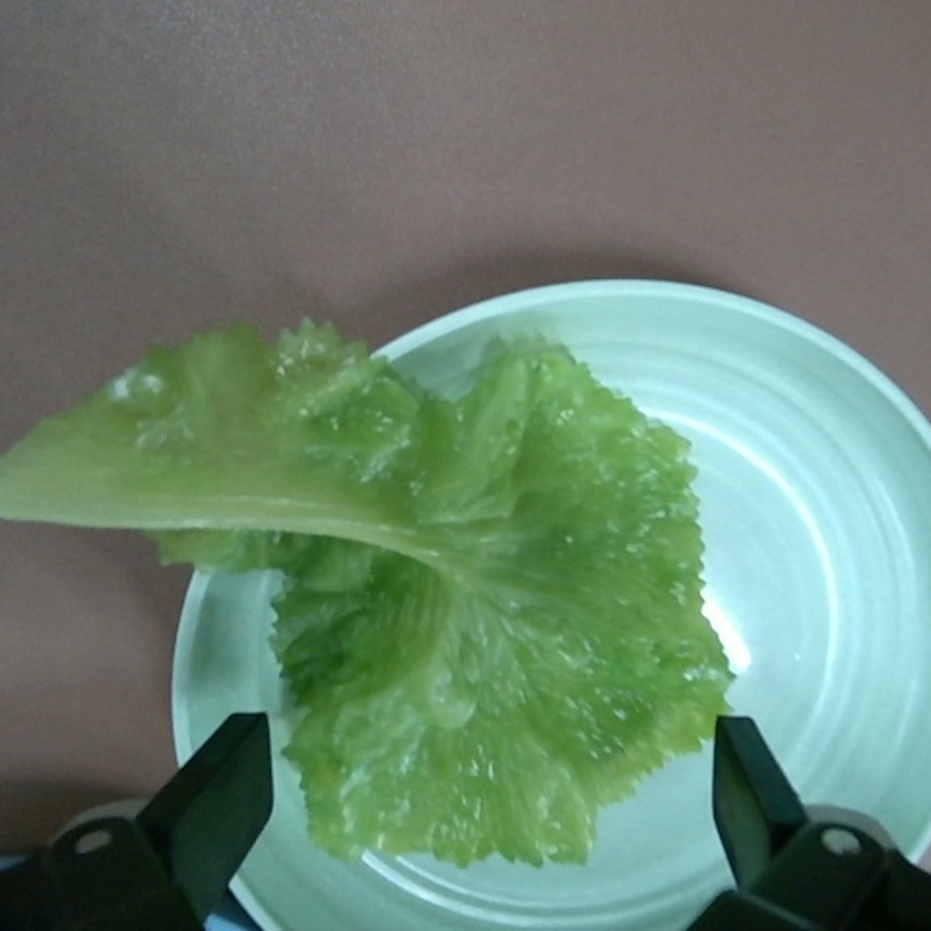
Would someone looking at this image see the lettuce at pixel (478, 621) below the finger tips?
No
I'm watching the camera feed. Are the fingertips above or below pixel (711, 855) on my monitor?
Above
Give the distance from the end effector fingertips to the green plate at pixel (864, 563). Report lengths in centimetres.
11.2cm
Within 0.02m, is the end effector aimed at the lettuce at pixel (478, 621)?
No
